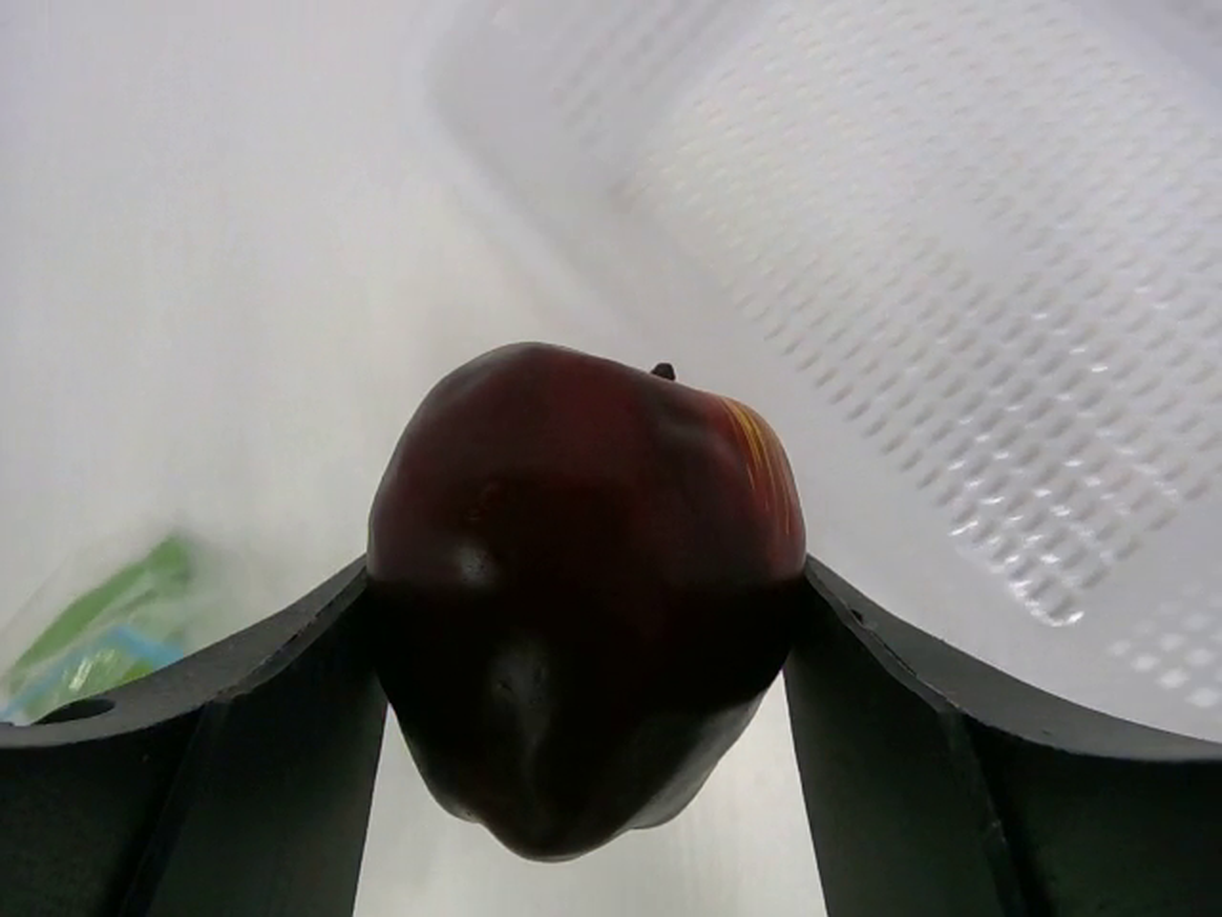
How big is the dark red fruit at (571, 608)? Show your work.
Actual span ~ 7.4 cm
Endpoints: (500, 842), (643, 372)
Apparent span = sqrt((643 - 500)**2 + (842 - 372)**2) = 491 px
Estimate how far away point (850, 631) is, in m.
0.104
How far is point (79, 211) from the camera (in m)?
0.415
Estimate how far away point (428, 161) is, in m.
0.363
